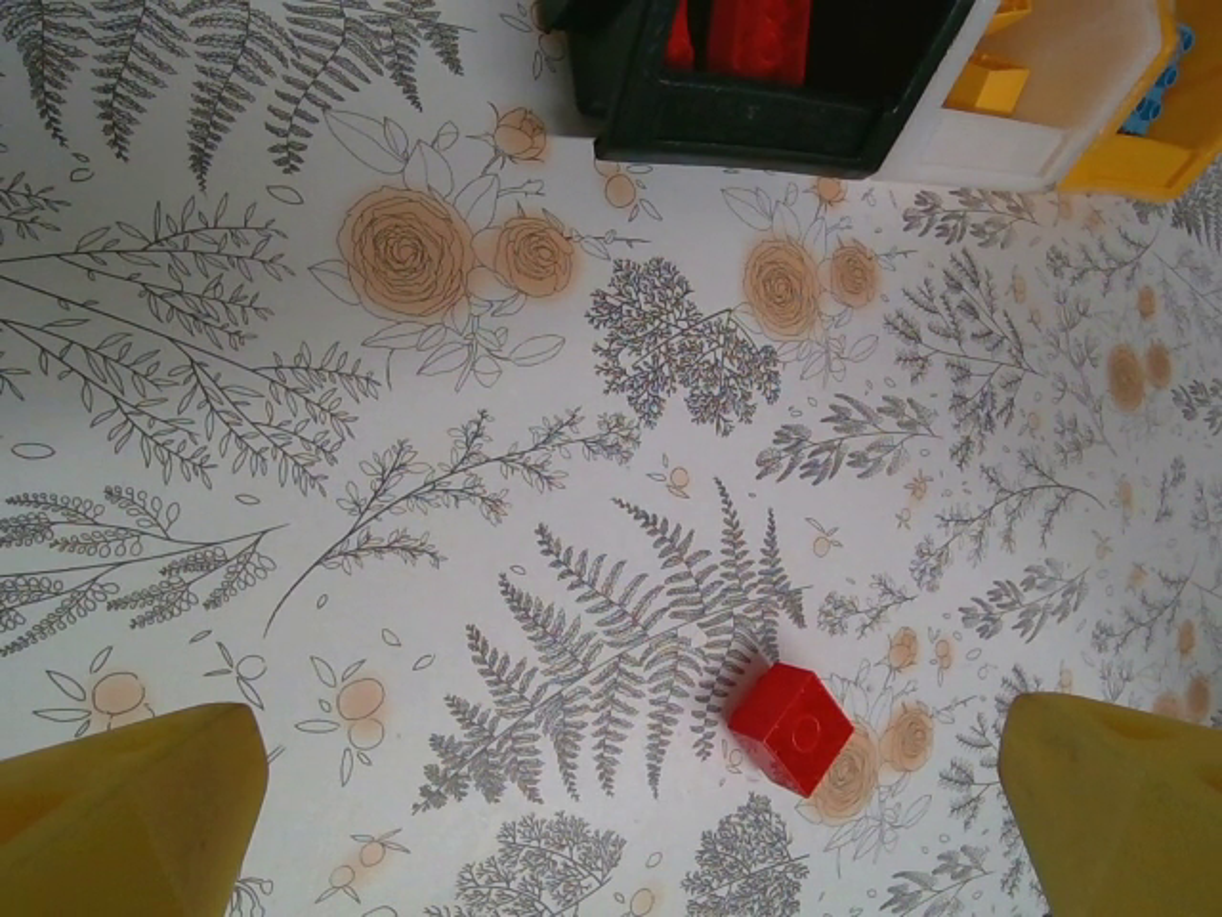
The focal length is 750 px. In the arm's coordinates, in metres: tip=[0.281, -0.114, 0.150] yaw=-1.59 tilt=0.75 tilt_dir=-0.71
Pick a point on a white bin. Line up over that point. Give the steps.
White bin: pixel (1041, 138)
Spot straight below the gripper: (385, 627)
Error right in the picture ~ 0.258 m
Error up in the picture ~ 0.189 m
Picture right, in the arm's axes = (cos(yaw), sin(yaw)) = (cos(-1.59), sin(-1.59)) = (-0.019, -1.000)
Picture up, in the arm's axes = (-sin(yaw), cos(yaw)) = (1.000, -0.019)
Move = error right * picture right + error up * picture up = 0.258 * (-0.019, -1.000) + 0.189 * (1.000, -0.019) = (0.184, -0.262) m
New position = tip + move = (0.281, -0.114) + (0.184, -0.262) = (0.465, -0.376) m
Length of the move = sqrt(0.184**2 + (-0.262)**2) = 0.320 m
Already lined up (within 0.02 m)? 0.320 >= 0.02, so no
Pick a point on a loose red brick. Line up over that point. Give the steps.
Loose red brick: pixel (789, 725)
Spot straight below the gripper: (385, 627)
Error right in the picture ~ 0.131 m
Error up in the picture ~ -0.041 m
Picture right, in the arm's axes = (cos(yaw), sin(yaw)) = (cos(-1.59), sin(-1.59)) = (-0.019, -1.000)
Picture up, in the arm's axes = (-sin(yaw), cos(yaw)) = (1.000, -0.019)
Move = error right * picture right + error up * picture up = 0.131 * (-0.019, -1.000) + (-0.041) * (1.000, -0.019) = (-0.043, -0.130) m
New position = tip + move = (0.281, -0.114) + (-0.043, -0.130) = (0.238, -0.244) m
Length of the move = sqrt((-0.043)**2 + (-0.130)**2) = 0.137 m
Already lined up (within 0.02 m)? 0.137 >= 0.02, so no
